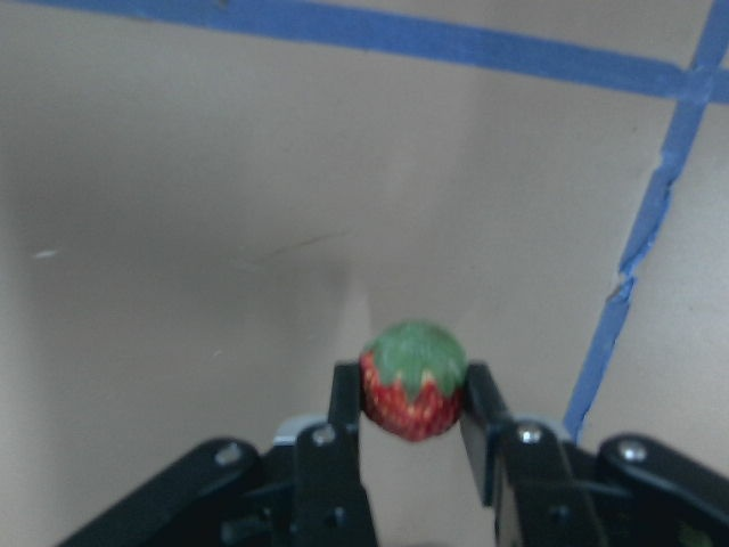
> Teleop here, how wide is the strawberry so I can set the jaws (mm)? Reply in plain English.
Somewhere near 27 millimeters.
